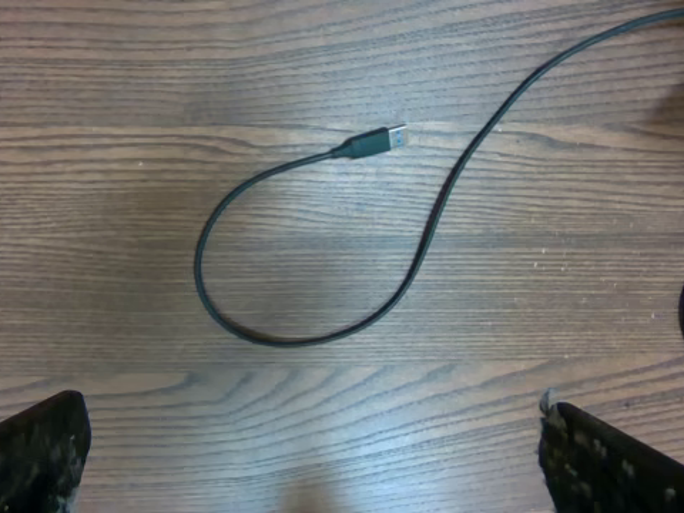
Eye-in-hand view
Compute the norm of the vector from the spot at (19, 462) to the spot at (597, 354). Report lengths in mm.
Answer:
About 359 mm.
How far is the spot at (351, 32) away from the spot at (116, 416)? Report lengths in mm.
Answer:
297 mm or so.
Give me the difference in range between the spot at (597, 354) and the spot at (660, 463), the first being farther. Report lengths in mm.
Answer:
That's about 271 mm.
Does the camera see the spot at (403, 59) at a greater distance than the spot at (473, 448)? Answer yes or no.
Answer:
No.
